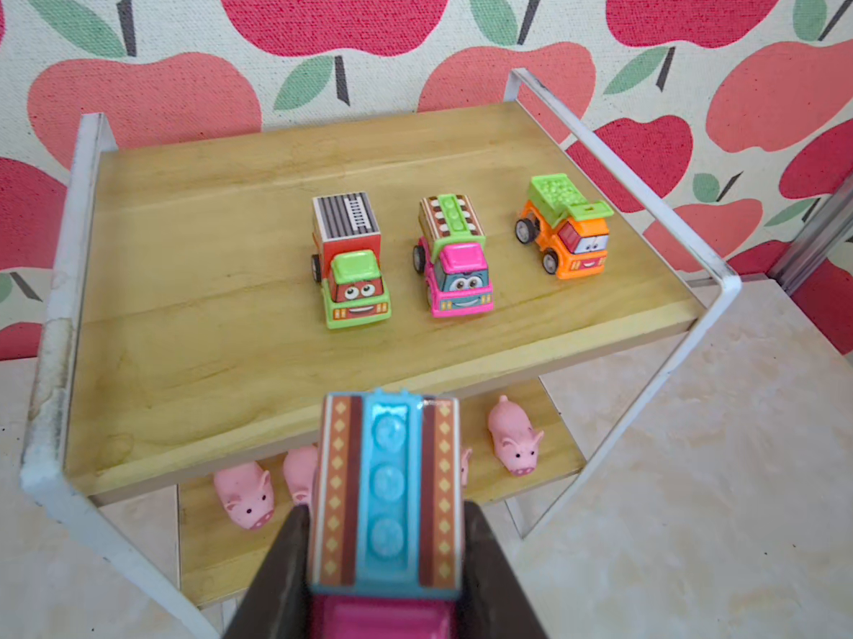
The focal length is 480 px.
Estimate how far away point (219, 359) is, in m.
0.206
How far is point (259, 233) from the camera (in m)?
0.258
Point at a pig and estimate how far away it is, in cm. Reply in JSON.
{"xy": [510, 425], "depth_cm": 35.3}
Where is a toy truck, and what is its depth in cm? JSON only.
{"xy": [447, 254], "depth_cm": 21.5}
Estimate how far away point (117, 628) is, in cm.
41.1
